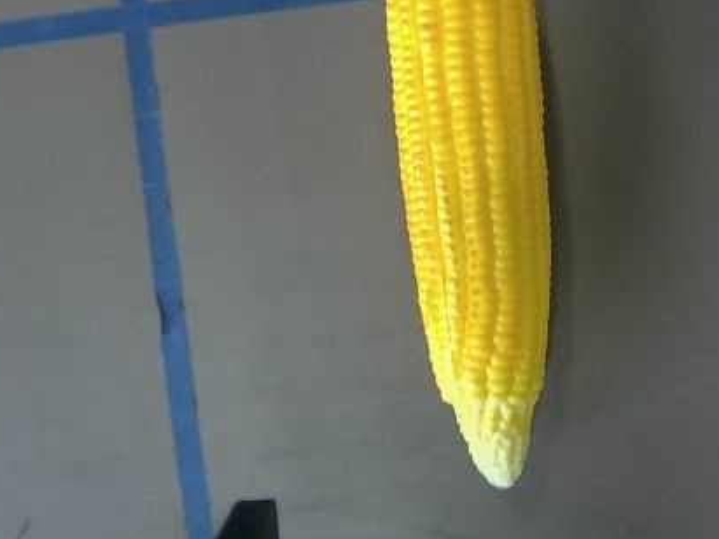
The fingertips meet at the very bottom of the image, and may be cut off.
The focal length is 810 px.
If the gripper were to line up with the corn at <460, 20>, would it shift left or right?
left
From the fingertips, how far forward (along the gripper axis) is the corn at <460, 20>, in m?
0.105
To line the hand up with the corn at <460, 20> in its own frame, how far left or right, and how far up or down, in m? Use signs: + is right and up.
(-0.011, 0.111)
